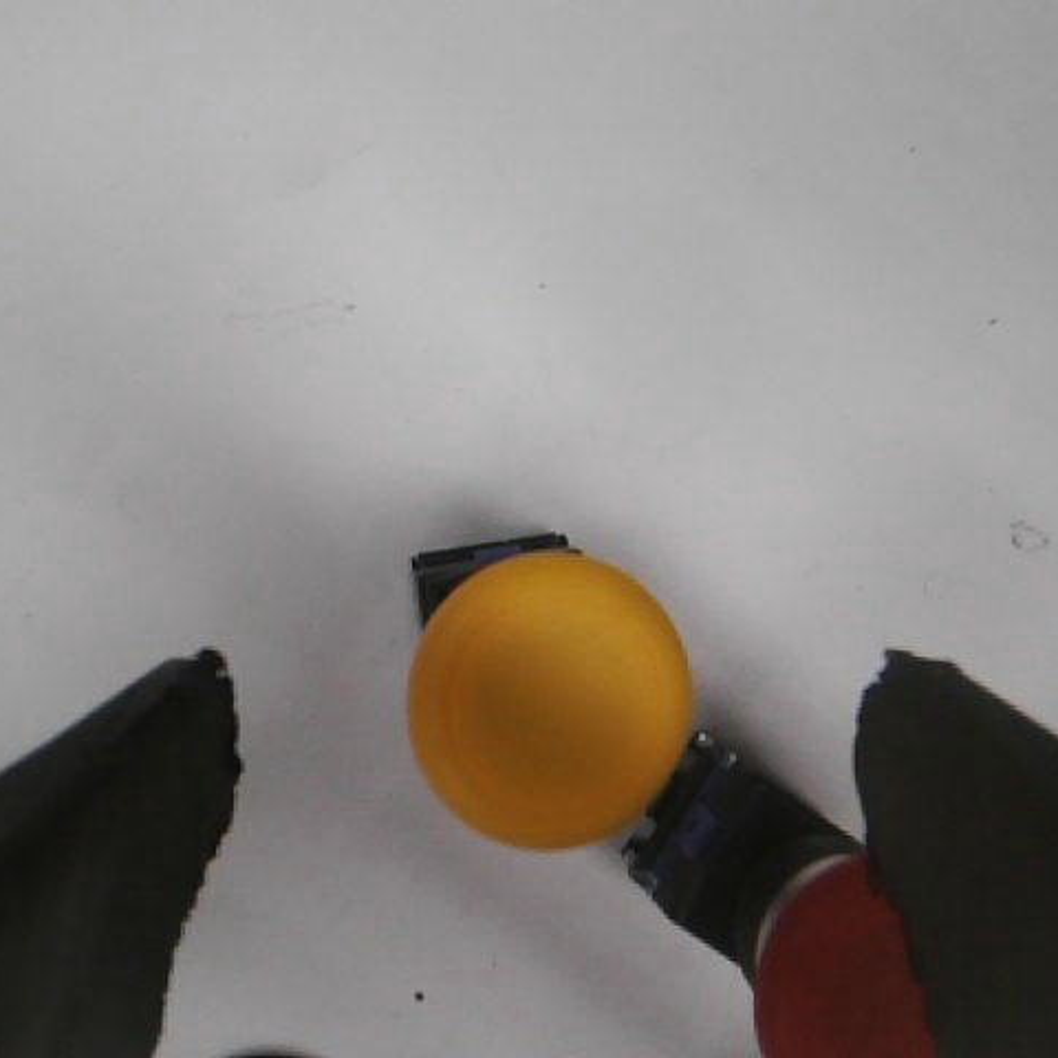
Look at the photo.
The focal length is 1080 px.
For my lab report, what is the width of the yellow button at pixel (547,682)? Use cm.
3.8 cm

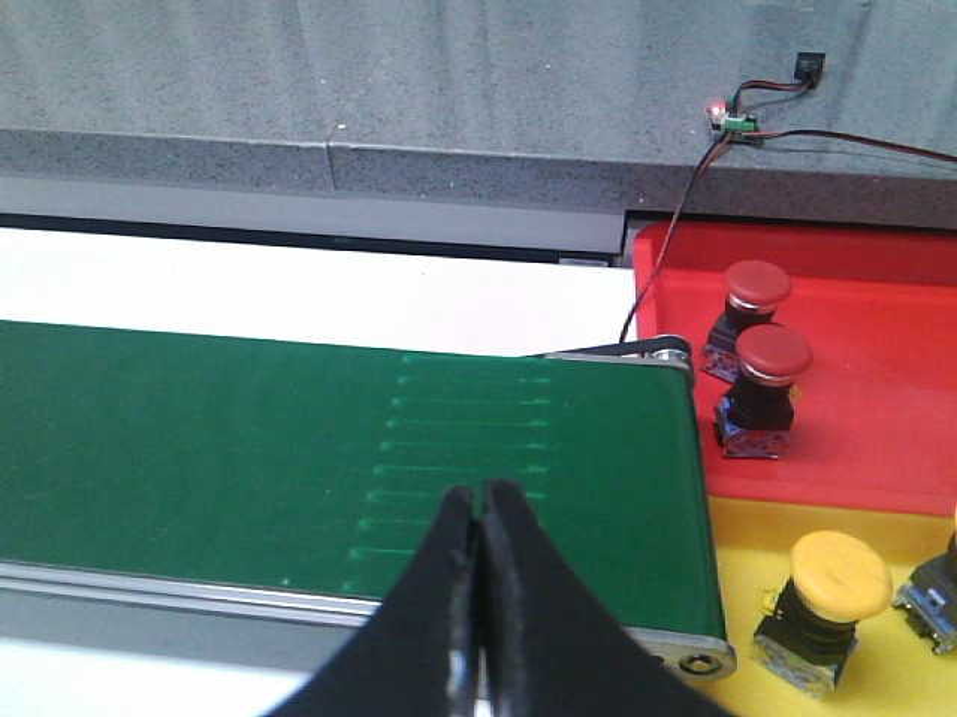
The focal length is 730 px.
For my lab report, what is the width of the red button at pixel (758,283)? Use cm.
3.5 cm

